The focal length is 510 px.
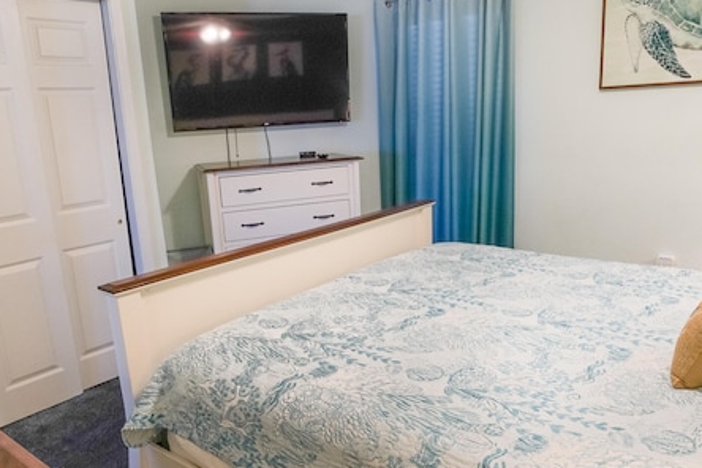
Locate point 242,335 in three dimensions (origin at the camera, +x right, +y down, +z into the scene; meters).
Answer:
(-0.35, 0.33, 1.64)

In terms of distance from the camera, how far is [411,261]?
237 centimetres

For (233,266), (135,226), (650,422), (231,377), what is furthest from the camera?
(135,226)

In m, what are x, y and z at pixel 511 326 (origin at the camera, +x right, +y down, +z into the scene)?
(0.51, 0.29, 1.67)

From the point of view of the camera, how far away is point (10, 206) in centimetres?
224

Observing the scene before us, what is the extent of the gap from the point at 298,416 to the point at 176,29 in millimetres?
2750

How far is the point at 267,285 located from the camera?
204cm

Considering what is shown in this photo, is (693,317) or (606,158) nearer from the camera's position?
(693,317)

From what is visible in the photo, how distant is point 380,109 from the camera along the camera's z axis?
159 inches

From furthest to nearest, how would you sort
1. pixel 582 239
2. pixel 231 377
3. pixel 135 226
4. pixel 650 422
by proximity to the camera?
pixel 582 239
pixel 135 226
pixel 231 377
pixel 650 422

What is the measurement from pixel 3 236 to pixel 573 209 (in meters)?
3.22

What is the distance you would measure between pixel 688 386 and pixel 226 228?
8.52 ft

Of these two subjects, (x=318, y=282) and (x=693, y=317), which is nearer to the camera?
(x=693, y=317)

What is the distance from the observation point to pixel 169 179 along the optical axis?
3522mm

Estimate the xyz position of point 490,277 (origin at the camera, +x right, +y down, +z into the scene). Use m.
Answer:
(0.57, 0.17, 2.12)

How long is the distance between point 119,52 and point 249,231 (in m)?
1.35

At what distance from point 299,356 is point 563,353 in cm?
75

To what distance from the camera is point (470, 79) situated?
347cm

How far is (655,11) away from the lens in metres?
2.80

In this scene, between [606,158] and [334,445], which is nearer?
[334,445]

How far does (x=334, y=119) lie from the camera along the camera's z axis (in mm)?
3748

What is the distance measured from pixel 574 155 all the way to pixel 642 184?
0.41 meters

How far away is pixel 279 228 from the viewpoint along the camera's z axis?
341 centimetres
